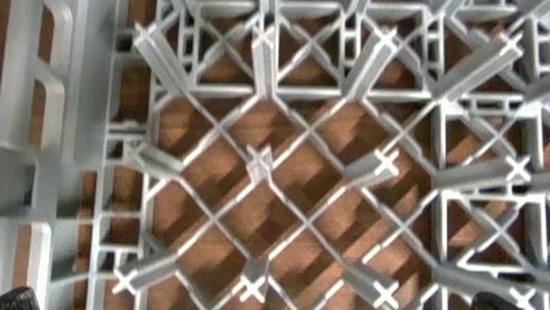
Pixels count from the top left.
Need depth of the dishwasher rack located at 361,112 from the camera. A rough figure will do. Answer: 28 cm
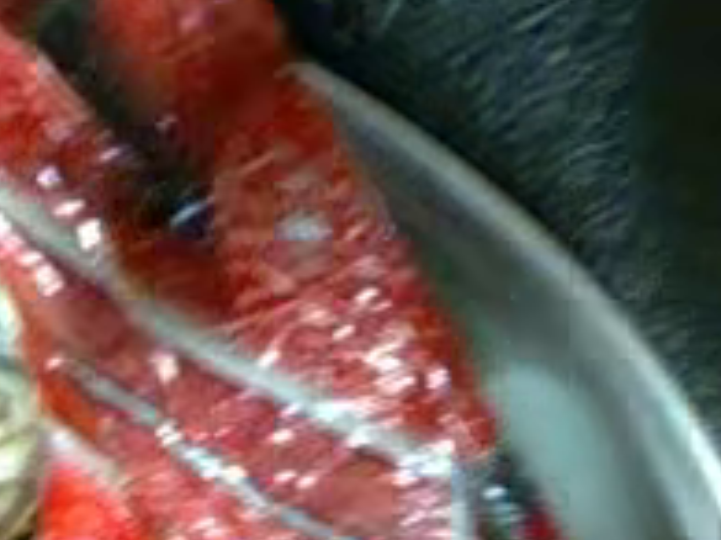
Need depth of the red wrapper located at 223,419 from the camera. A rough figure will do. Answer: 8 cm
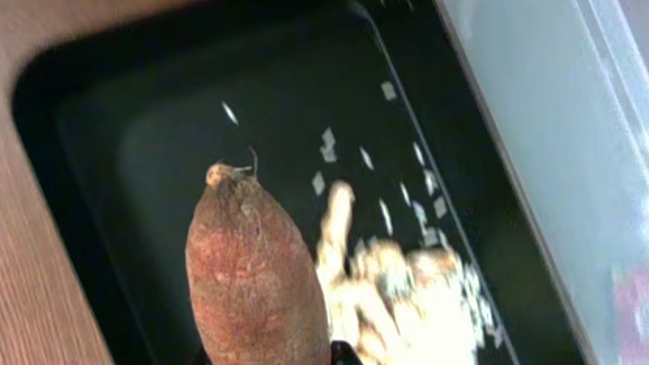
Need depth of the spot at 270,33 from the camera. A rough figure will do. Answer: 26 cm
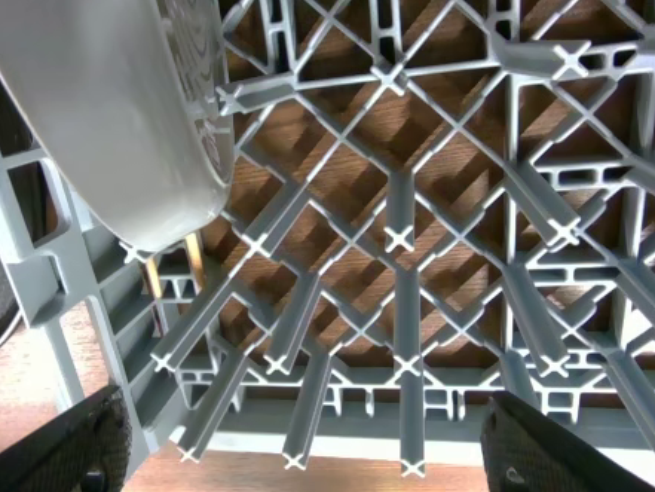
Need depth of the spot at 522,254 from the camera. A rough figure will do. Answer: 25 cm
